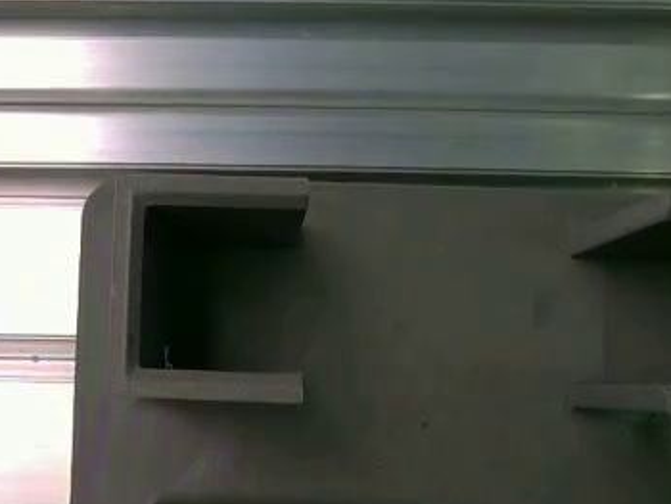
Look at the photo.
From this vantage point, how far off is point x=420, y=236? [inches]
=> 7 inches
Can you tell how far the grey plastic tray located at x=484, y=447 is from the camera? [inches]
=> 7 inches
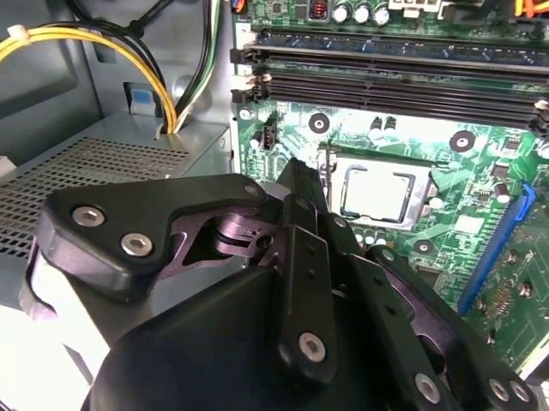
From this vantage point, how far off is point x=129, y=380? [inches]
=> 2 inches
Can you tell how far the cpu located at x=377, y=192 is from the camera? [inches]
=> 8 inches
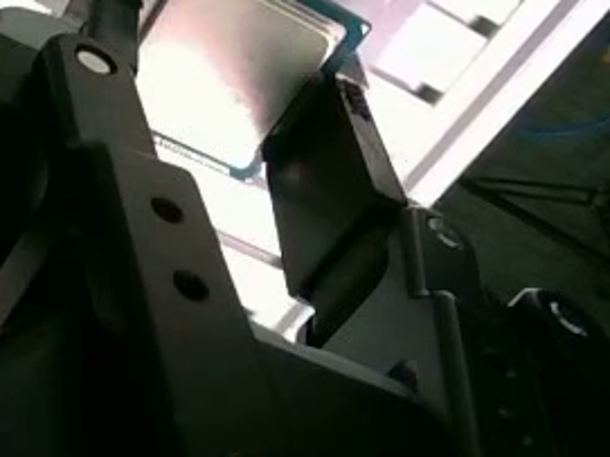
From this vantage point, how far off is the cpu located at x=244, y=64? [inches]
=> 6 inches
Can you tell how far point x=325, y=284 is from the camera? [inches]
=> 5 inches
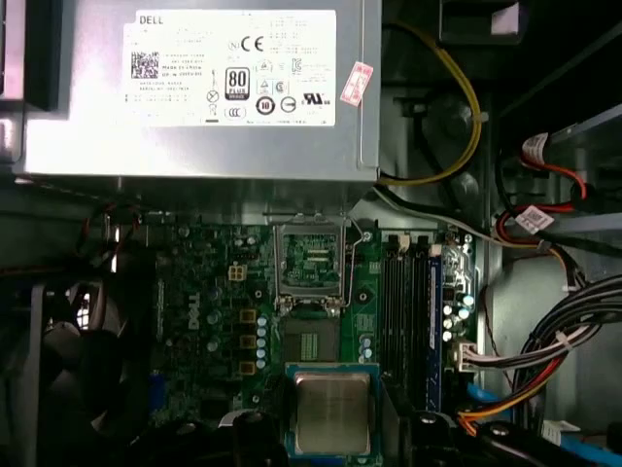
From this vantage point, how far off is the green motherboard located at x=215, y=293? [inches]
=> 11 inches
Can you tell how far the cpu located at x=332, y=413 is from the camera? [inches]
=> 6 inches
